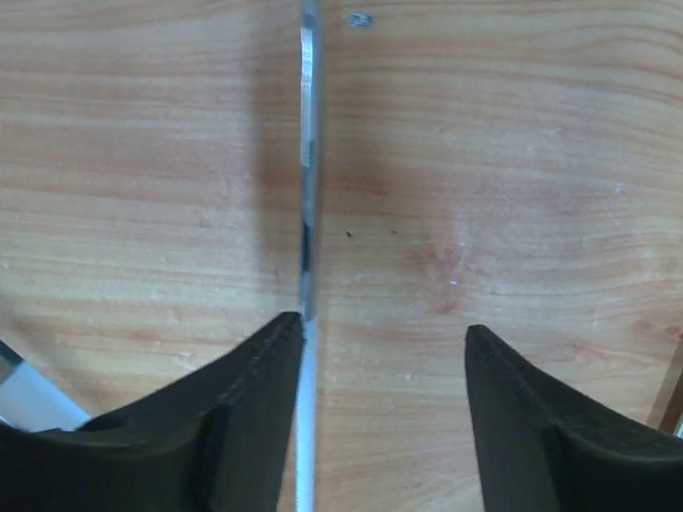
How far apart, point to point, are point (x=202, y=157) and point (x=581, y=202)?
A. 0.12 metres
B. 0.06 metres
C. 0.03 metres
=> A
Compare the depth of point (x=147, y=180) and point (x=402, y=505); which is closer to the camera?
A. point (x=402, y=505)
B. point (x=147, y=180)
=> B
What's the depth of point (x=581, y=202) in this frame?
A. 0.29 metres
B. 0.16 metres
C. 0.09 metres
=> B
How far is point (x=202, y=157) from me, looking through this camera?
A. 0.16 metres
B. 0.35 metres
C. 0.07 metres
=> A
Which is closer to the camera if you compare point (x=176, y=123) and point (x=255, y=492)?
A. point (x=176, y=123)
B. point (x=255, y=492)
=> B
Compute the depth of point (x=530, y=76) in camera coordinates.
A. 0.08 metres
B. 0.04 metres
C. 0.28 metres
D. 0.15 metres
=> D
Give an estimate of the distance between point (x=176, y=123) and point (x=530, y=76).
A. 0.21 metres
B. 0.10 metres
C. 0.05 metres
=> B
